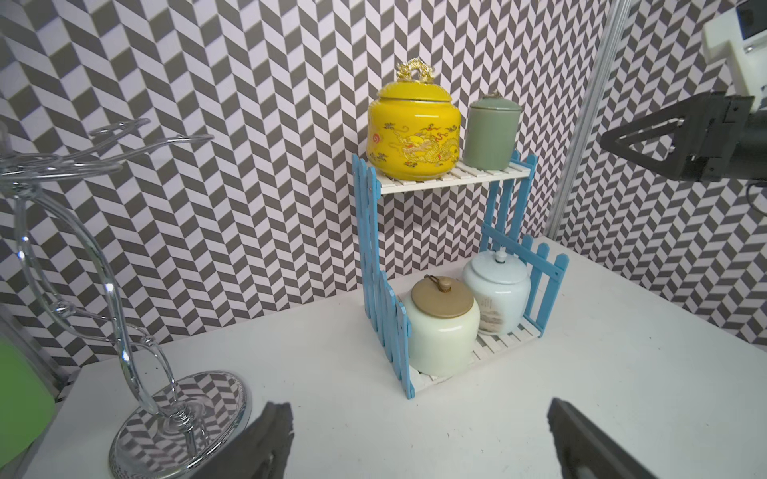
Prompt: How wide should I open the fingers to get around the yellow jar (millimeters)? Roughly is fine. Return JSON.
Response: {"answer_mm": 121}

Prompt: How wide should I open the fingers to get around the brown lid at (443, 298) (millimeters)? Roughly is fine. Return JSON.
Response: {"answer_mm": 60}

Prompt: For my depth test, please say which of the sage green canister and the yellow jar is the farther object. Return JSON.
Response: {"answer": "sage green canister"}

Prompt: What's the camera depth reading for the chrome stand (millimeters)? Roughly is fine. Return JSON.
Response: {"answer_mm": 352}

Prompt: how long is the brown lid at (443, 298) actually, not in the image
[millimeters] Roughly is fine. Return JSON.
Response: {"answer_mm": 93}

